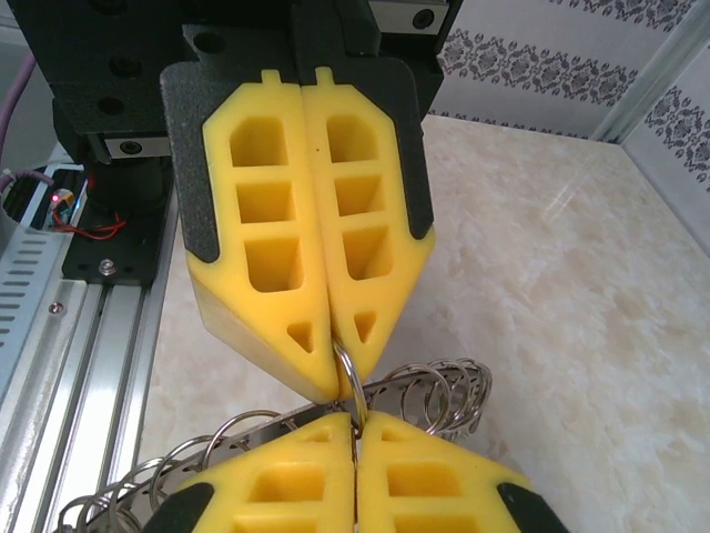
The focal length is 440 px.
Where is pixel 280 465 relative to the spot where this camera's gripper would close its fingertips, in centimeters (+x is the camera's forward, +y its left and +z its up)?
(-2.3, 1.3, 0.4)

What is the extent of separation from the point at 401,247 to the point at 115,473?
0.29m

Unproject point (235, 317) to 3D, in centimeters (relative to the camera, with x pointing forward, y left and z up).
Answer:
(8.2, 2.2, -0.9)

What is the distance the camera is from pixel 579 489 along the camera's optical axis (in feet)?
1.16

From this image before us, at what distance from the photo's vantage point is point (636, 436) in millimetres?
397

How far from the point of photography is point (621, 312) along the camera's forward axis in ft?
1.63

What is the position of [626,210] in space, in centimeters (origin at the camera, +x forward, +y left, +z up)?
(63.9, -40.0, 9.0)

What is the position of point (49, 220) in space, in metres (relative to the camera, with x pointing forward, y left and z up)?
(0.390, 0.276, 0.046)

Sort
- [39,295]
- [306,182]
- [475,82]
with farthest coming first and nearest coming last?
[475,82], [39,295], [306,182]

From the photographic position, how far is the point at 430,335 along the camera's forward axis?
0.41 meters

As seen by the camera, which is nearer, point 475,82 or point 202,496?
point 202,496

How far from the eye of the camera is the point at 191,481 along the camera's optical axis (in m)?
0.07

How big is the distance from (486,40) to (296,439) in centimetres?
73.5

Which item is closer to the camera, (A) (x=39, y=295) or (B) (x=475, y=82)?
(A) (x=39, y=295)

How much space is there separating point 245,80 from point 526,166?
2.098 feet

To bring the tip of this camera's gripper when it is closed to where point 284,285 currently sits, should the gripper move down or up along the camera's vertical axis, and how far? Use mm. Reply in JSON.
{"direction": "up", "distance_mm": 32}

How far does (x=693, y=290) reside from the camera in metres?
0.56

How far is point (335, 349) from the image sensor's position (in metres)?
0.09

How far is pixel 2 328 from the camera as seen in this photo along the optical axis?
32.2cm

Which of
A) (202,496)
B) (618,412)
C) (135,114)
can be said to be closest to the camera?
(202,496)

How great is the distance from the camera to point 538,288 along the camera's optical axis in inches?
19.25

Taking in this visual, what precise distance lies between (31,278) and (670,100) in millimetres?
928

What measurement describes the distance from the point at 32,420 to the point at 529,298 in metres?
0.45

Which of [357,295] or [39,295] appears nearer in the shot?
[357,295]

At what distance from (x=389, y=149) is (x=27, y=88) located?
58.1 cm

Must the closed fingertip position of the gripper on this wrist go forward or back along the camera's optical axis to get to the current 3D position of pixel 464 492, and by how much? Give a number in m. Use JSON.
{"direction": "back", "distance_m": 0.031}

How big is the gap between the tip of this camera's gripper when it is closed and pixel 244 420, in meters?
0.26
